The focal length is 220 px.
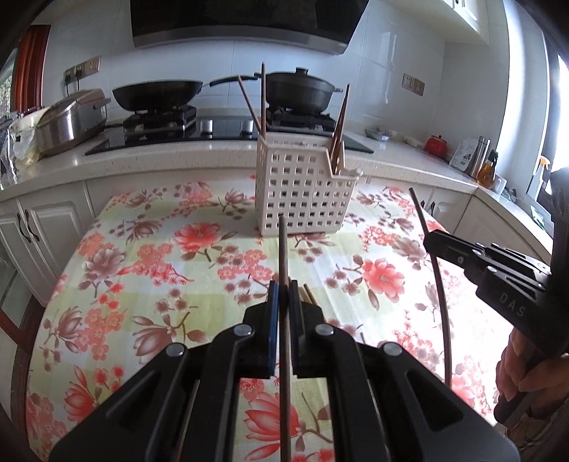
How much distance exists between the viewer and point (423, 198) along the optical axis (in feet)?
2.077

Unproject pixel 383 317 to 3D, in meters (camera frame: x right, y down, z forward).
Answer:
(0.127, 0.106, 0.245)

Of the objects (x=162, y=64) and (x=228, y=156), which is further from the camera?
(x=162, y=64)

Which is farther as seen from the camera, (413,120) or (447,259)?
(413,120)

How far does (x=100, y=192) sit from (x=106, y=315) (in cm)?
37.7

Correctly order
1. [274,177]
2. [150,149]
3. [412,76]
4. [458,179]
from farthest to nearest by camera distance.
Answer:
[412,76], [458,179], [150,149], [274,177]

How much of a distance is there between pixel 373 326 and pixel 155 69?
114.9 centimetres

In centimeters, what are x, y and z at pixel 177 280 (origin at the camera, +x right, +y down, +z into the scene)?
(-13.7, 5.9, 25.6)

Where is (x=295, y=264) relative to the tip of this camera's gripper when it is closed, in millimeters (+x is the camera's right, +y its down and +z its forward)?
(17, 8, 176)

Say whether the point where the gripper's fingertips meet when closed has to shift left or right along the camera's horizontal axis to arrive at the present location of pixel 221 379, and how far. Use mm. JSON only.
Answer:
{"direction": "left", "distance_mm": 18}

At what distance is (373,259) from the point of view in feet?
1.102

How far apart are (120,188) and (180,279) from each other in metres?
0.332

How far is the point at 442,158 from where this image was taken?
948 millimetres

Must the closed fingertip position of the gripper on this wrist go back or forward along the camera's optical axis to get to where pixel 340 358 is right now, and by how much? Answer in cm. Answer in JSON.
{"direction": "back", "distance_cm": 6.9}

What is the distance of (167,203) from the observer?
1.300 ft

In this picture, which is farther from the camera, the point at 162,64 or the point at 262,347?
the point at 162,64

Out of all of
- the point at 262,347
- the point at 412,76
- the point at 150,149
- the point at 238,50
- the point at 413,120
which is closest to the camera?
the point at 262,347

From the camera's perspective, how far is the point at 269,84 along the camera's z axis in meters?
0.566

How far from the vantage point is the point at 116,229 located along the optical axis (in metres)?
0.313

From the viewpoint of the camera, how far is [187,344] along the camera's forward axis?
190 millimetres

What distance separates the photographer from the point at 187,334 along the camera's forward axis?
20.0 cm

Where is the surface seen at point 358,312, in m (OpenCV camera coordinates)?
(0.093, 0.097, 0.250)

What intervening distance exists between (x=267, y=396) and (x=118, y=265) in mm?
267

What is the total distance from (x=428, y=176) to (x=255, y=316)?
2.196ft

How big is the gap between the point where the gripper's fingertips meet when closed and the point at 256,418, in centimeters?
13.0

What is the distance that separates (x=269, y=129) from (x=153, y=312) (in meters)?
0.579

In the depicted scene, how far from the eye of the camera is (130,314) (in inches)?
7.86
